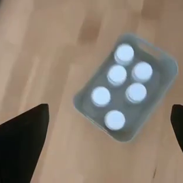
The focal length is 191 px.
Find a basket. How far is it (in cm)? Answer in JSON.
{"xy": [165, 64], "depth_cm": 44.2}
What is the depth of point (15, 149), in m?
0.07
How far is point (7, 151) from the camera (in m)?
0.07
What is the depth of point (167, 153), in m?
0.41
